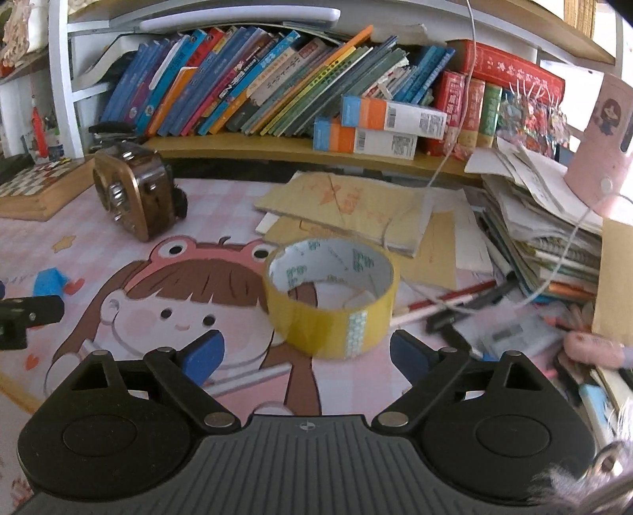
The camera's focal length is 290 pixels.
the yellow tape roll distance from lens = 23.1 centimetres
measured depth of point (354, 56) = 34.7 centimetres
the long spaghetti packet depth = not in this picture
